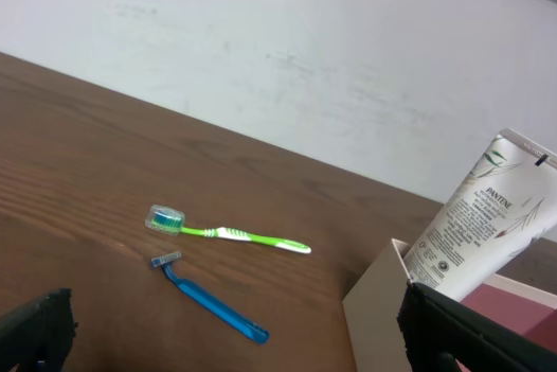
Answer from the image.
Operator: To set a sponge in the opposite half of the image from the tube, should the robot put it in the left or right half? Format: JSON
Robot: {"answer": "left"}
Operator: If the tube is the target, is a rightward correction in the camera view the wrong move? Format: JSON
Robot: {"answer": "no"}
